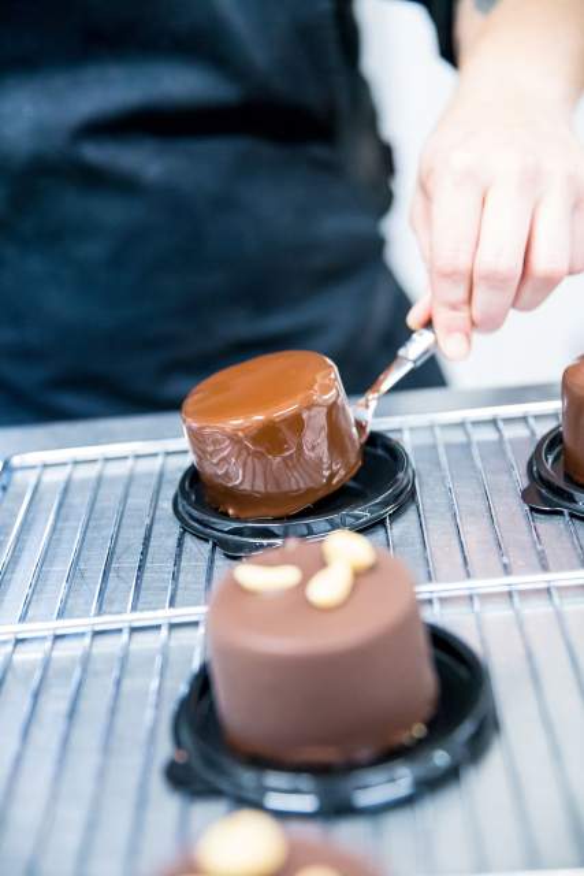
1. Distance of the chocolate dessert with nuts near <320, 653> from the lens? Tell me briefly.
Roughly 55 centimetres.
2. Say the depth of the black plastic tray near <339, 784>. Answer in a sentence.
Its depth is about 55 centimetres.
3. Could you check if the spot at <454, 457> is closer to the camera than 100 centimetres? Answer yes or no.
Yes
